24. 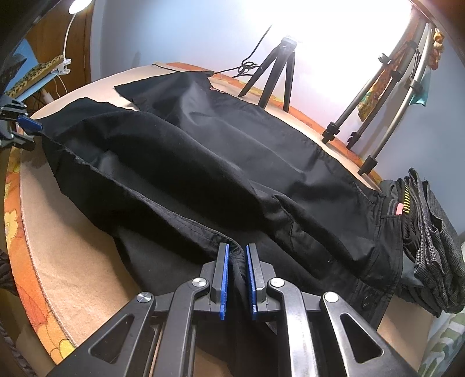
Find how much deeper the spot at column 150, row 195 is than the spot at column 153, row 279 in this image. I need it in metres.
0.049

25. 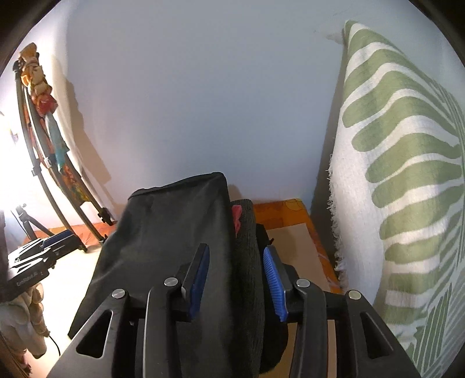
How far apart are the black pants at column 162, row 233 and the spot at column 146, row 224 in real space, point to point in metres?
0.034

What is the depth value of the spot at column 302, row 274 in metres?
0.286

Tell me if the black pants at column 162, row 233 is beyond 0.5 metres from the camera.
no

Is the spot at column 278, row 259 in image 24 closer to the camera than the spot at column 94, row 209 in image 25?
yes

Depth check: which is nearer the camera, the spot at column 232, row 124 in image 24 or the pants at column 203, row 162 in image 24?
pants at column 203, row 162 in image 24

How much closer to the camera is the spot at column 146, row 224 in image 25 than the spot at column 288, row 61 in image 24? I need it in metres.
0.071

